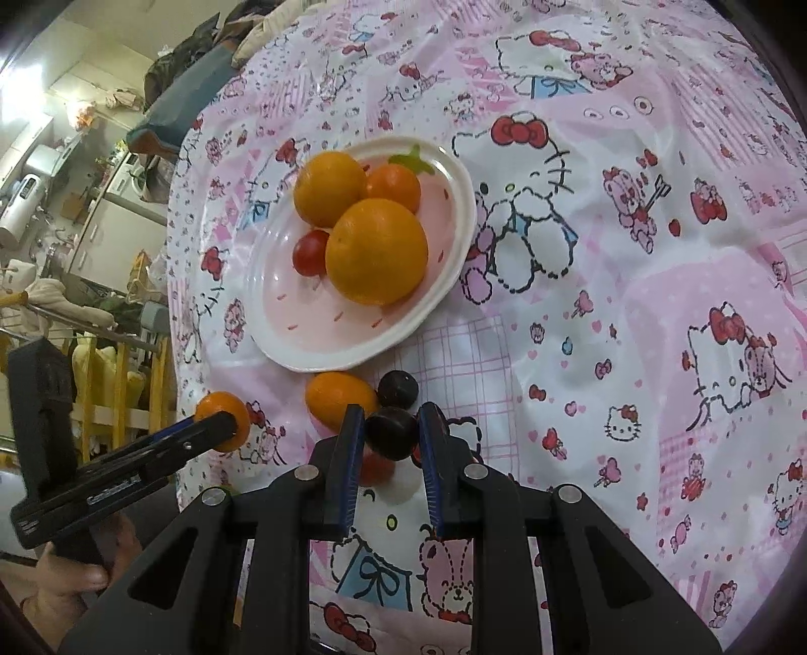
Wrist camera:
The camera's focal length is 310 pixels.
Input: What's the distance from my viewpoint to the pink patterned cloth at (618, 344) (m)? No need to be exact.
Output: About 0.12 meters.
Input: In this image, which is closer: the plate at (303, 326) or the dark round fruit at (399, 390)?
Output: The dark round fruit is closer to the camera.
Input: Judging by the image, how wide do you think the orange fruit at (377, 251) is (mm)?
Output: Something like 59 millimeters.
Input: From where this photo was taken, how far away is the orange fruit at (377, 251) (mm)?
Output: 160 millimeters, roughly.
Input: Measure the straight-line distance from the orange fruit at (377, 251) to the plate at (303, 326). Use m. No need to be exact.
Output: Best guess: 0.10 meters.
